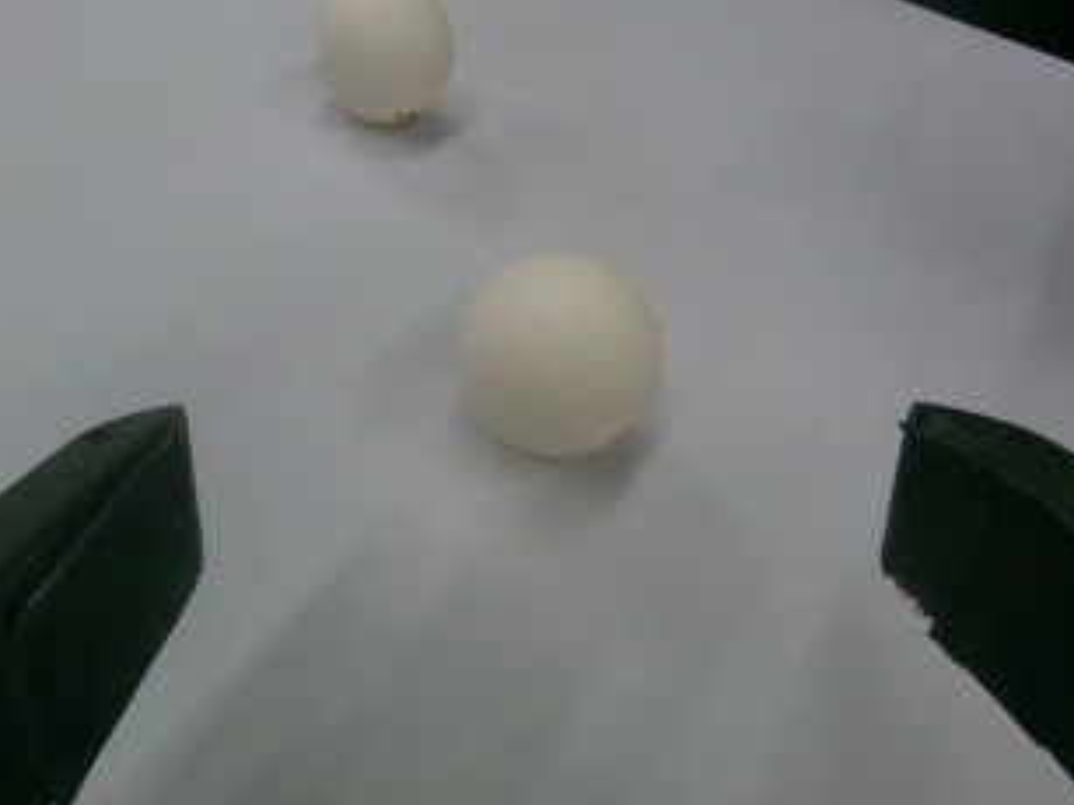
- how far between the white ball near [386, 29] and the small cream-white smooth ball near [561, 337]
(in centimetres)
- 11.9 centimeters.
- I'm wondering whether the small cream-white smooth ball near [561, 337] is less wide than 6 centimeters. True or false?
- True.
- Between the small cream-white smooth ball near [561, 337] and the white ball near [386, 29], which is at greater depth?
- The white ball.
